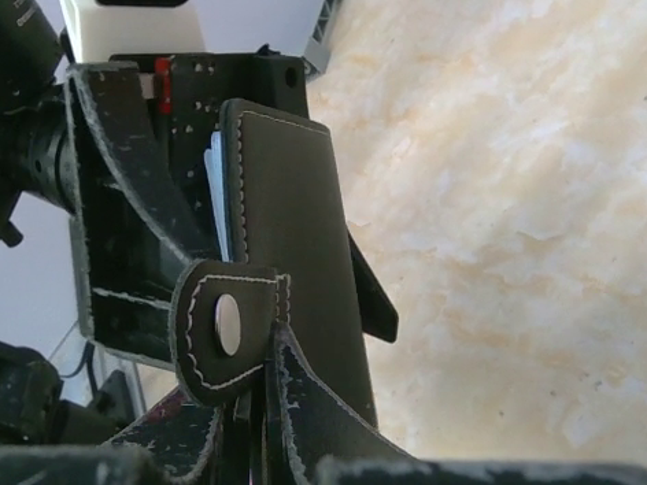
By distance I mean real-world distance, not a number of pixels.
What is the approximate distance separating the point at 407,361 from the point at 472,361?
0.04 metres

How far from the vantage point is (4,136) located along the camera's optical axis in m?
0.25

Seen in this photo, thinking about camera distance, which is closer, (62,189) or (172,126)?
(172,126)

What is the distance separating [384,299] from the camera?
0.23 m

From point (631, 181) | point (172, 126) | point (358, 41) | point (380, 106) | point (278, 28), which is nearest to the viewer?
point (172, 126)

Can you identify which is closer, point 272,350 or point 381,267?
point 272,350

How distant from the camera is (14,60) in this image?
0.771 ft

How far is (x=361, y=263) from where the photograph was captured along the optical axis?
0.23 meters

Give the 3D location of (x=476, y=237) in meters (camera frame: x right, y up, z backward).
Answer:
(0.088, 0.003, -0.355)

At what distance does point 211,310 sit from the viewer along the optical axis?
0.11 m

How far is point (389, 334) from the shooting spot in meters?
0.23

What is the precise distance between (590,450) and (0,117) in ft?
0.94

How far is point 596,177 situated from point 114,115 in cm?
24.8

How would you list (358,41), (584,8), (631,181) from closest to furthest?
(631,181) → (584,8) → (358,41)

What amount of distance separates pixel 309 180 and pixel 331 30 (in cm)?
52.1

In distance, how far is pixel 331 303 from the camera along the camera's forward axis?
0.574ft

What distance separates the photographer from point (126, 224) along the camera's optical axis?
19.9cm

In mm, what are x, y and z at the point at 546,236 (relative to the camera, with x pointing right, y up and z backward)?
(116, 3, -322)

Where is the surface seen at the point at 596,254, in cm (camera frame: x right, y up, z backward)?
(13.0, -0.6, -29.5)

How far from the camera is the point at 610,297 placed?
0.913 feet

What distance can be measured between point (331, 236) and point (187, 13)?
11.5cm

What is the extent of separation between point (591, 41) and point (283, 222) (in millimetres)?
288

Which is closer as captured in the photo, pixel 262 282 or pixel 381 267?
pixel 262 282
